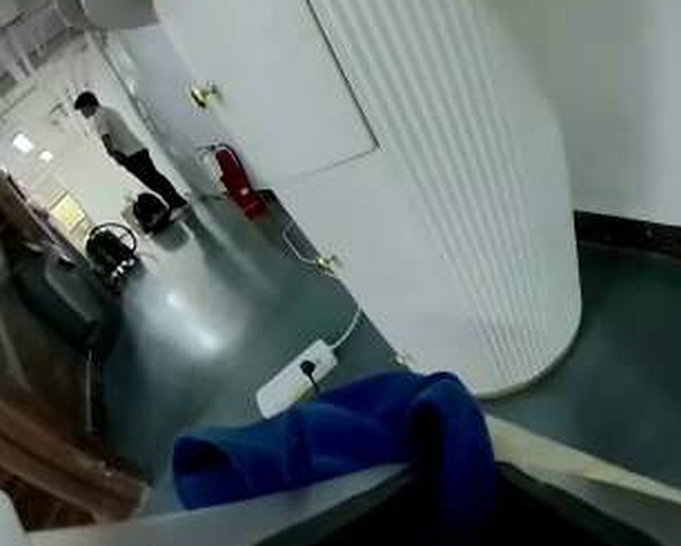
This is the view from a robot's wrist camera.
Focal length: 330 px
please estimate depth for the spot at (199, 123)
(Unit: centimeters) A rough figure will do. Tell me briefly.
Looking through the camera, the spot at (199, 123) is about 220 cm away.
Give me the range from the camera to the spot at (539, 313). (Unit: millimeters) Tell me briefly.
The distance between the lens and the spot at (539, 313) is 406 mm.
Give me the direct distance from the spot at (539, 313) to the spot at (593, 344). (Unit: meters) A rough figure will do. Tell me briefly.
distance from the spot at (539, 313) to the spot at (593, 344) is roughly 0.21 m
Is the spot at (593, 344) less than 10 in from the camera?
No
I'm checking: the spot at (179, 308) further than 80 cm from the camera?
Yes
